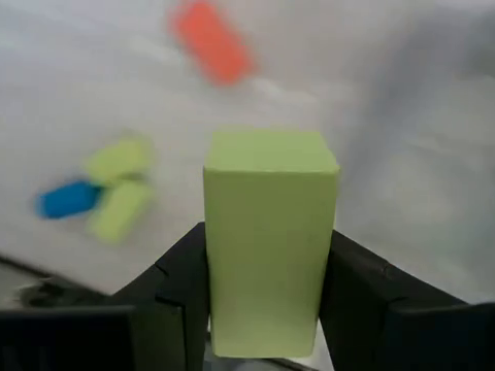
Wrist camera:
Prompt: Is the breadth of the blue oblong block at (68, 200) smaller than 68 mm?
(a) No
(b) Yes
Response: b

Prompt: distance camera the green block at (272, 169)
(a) 74 mm
(b) 31 mm
(c) 48 mm
(d) 20 mm
Response: a

Prompt: Camera-to-blue oblong block at (68, 200) range?
(a) 316 mm
(b) 547 mm
Response: a

Prompt: would the yellow-green block at (126, 197) be more than 70 mm across
(a) Yes
(b) No
Response: b

